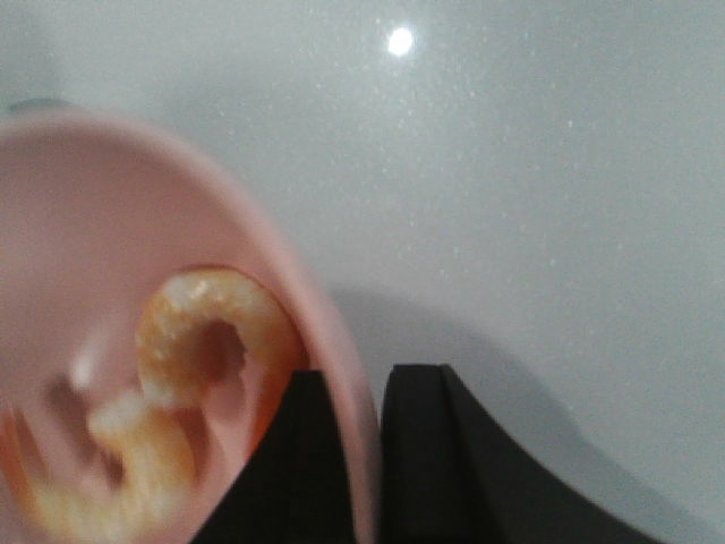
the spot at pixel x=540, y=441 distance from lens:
13.6 centimeters
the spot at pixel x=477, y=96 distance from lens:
14.3 centimeters
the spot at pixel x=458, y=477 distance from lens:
8.4 centimeters
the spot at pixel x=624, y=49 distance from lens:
12.8 centimeters
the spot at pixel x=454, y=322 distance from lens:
14.5 centimeters
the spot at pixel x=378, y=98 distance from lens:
15.4 centimeters
